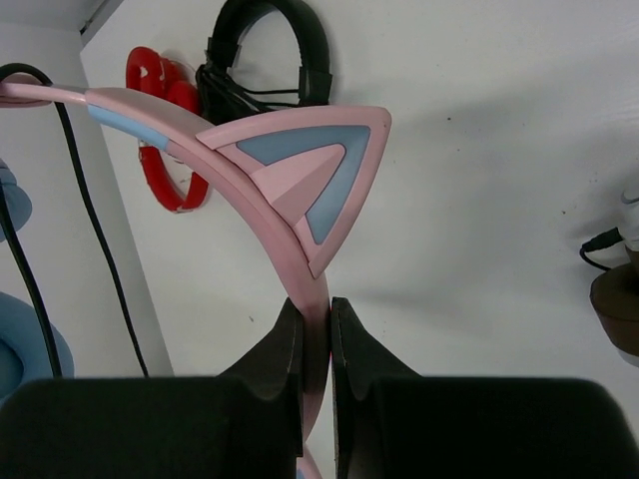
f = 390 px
From this vantage point, how far off is the spot at pixel (376, 350)?
Answer: about 91 mm
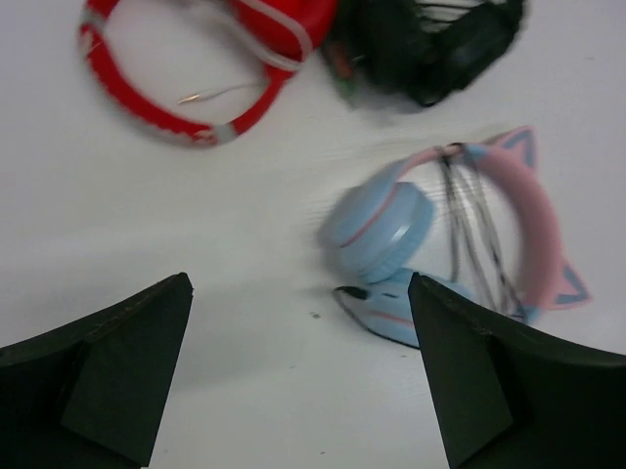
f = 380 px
From this vantage point, how far off is the spot at pixel (23, 396)?
Answer: about 64 mm
